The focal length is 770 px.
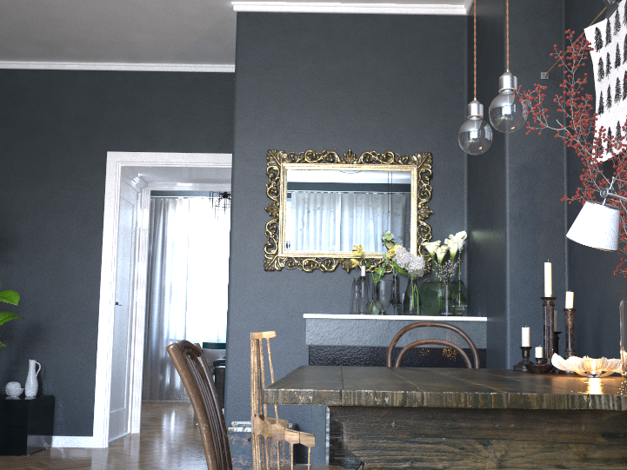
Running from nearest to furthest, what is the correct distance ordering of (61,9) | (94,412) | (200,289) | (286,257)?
(286,257), (61,9), (94,412), (200,289)

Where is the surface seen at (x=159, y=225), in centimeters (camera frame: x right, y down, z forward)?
(-212, -13, 1074)

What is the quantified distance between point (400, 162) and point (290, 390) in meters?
3.51

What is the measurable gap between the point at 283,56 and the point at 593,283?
261cm

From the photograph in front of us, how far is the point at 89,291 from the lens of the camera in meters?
6.00

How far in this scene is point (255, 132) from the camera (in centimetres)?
496

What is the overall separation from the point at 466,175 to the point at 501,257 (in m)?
1.18

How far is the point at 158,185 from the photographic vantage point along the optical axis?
7037 mm

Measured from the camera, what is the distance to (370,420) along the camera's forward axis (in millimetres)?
1665

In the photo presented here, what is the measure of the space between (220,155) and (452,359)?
276 cm

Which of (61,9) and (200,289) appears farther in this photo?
(200,289)

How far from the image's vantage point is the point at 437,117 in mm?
4939

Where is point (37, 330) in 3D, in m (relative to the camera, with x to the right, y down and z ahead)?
(-2.12, 0.74, 5.97)

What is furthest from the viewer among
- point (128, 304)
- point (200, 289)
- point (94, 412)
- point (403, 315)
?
point (200, 289)

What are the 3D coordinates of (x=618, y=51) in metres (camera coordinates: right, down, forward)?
(1.12, -0.67, 2.82)

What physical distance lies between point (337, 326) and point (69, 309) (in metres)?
2.71

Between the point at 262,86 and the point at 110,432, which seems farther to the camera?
the point at 110,432

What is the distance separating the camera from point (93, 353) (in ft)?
19.5

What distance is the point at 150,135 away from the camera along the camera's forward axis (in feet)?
20.2

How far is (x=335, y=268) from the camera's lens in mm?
4790

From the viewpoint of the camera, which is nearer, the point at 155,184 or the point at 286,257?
the point at 286,257

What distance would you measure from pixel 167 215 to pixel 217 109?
480 cm

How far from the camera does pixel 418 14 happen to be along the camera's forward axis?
5.03m
